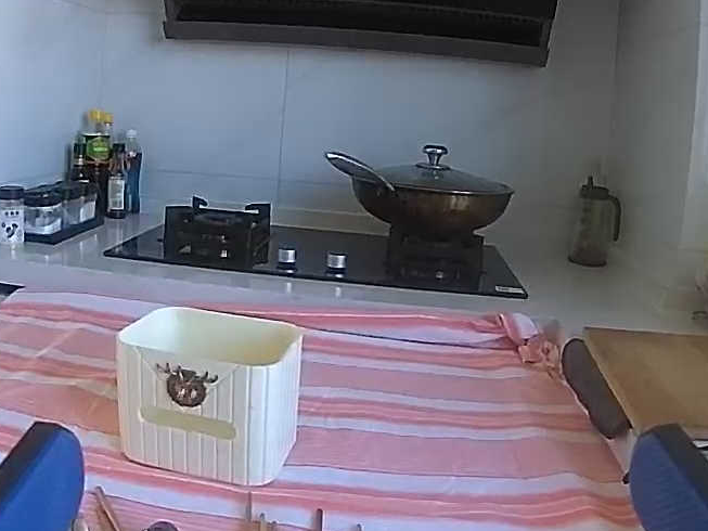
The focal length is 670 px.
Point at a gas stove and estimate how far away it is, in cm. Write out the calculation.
Pixel: (217, 238)
Endpoints: (155, 227), (509, 267)
Apparent size = √((509 − 155)² + (267 − 227)²) = 356 px
Physical size ≈ 70.7 cm
Depth = focal length × physical size ÷ apparent size = 670 × 70.7 ÷ 356 = 133.1 cm
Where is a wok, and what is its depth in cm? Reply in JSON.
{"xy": [428, 199], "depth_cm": 116.5}
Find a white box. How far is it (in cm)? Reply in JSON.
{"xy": [205, 386], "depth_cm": 56.5}
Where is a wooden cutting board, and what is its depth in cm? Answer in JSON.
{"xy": [693, 380], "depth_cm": 69.7}
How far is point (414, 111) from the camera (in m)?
1.543
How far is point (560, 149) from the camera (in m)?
1.527
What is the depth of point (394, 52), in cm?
152.4
